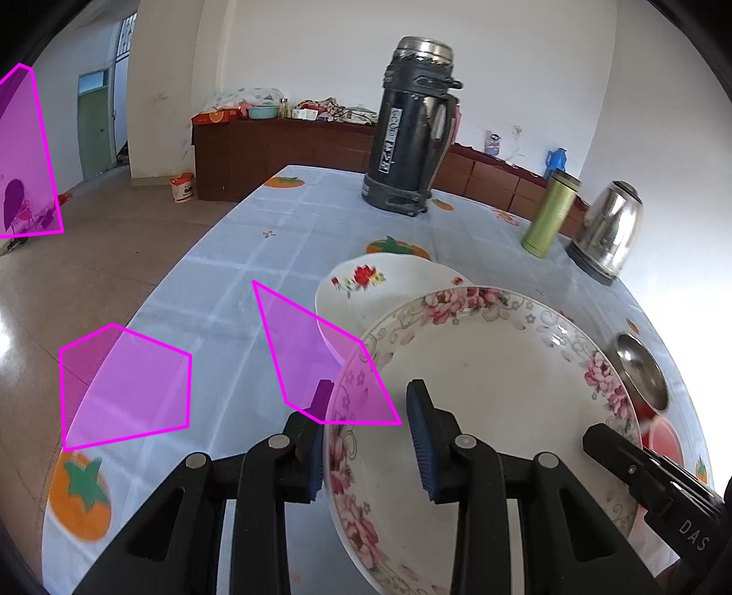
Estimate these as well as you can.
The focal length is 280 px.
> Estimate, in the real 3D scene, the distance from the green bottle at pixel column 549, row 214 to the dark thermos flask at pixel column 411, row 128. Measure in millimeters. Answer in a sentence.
The distance is about 304 mm.
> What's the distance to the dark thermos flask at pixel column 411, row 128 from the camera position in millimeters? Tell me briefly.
383 mm from the camera.
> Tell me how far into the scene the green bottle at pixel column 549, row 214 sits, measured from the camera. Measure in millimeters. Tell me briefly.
Estimated at 437 mm.
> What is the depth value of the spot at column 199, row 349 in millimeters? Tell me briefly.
Around 217 mm.
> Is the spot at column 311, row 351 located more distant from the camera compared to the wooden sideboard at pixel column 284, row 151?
No.
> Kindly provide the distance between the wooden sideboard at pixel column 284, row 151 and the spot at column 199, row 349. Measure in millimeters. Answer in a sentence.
It comes to 2230 mm.
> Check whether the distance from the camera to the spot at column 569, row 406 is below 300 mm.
Yes.
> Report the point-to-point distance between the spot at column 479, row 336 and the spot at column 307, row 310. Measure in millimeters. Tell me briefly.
Around 176 mm, point to point.
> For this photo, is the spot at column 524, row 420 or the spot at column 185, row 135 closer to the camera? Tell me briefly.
the spot at column 524, row 420
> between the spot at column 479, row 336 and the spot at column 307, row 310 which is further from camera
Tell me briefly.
Farther: the spot at column 307, row 310
